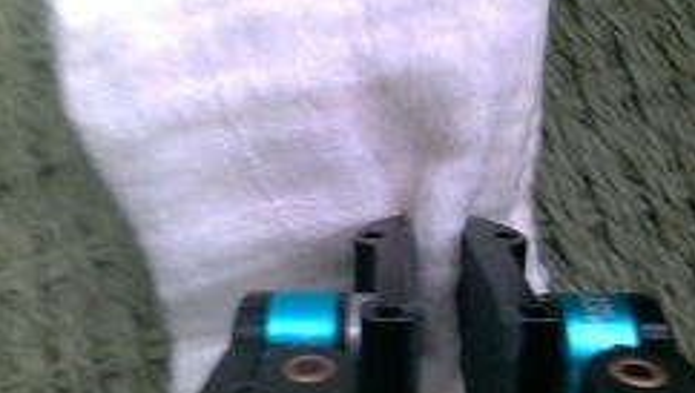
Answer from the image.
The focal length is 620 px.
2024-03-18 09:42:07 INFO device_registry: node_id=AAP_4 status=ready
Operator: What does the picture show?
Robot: A black gripper with shiny blue bands pinches a white cloth over a green, woven-looking surface.
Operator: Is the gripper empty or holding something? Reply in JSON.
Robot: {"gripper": "holding something"}
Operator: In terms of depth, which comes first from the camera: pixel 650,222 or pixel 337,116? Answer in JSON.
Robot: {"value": "pixel 337,116"}
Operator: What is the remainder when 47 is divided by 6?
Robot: The remainder is 5.
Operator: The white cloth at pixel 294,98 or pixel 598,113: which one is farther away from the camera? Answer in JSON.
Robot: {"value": "pixel 598,113"}
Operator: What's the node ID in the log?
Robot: The node ID is AAP_4.
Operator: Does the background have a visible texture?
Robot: Yes, the background is clearly textured.
